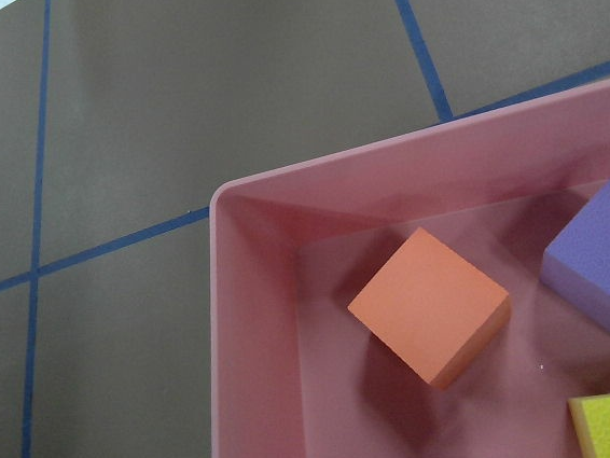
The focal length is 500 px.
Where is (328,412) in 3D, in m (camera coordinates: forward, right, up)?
(0.330, 0.015, -0.122)

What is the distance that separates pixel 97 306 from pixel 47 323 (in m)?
0.055

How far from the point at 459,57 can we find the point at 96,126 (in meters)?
0.356

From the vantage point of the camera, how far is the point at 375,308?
0.925 ft

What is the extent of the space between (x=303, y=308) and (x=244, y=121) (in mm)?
182

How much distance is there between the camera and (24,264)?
482 millimetres

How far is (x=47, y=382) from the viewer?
1.402 feet

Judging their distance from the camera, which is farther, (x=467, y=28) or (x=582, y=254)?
(x=467, y=28)

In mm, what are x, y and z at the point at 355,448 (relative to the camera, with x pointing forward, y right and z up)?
(319, 32, -141)

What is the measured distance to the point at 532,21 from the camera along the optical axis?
1.227ft

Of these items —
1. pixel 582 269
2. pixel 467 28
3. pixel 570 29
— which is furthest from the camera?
pixel 467 28

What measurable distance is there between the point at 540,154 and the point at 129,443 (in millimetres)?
352

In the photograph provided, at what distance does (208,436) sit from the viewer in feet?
1.183

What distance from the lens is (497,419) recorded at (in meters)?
0.296

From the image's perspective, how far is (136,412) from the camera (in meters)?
0.388

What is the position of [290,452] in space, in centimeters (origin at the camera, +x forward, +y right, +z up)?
(31.2, -0.9, -14.0)

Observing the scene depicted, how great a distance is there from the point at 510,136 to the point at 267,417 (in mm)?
210

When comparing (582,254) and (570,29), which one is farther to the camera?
(570,29)

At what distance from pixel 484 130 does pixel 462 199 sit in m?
0.080

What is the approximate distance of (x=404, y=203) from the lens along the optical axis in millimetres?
319

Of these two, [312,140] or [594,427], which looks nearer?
[594,427]

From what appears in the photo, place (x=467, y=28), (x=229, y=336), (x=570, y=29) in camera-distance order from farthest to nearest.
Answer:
(x=467, y=28), (x=570, y=29), (x=229, y=336)

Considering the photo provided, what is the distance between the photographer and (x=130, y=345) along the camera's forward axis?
409 mm
